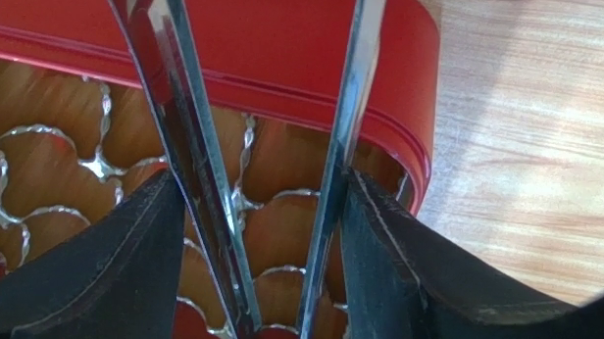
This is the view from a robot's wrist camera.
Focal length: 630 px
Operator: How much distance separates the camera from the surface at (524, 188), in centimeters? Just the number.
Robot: 23.2
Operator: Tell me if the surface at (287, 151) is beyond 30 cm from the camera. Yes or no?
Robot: no
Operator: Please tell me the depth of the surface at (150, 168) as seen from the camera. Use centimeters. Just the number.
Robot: 19.4
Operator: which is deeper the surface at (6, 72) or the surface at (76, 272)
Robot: surface at (6, 72)
